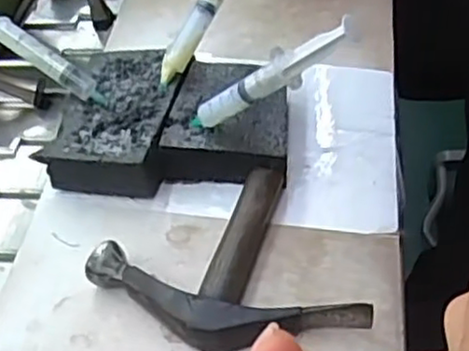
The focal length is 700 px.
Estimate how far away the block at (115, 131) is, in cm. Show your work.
Edge pixels: (106, 52), (106, 195)
Physical span ≈ 10.6 cm
Apparent span = 195 - 52 = 143 px
Distance = focal length · physical span / apparent span = 700 · 10.6 / 143 = 51.9 cm
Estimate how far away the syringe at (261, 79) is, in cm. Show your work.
Edge pixels: (191, 123), (349, 33)
Physical span ≈ 11.4 cm
Apparent span = √((349 - 191)² + (123 - 33)²) = 182 px
Distance = focal length · physical span / apparent span = 700 · 11.4 / 182 = 43.8 cm
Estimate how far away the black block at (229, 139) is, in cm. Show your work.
Edge pixels: (159, 139), (287, 139)
Physical span ≈ 9.3 cm
Apparent span = 287 - 159 = 128 px
Distance = focal length · physical span / apparent span = 700 · 9.3 / 128 = 50.9 cm
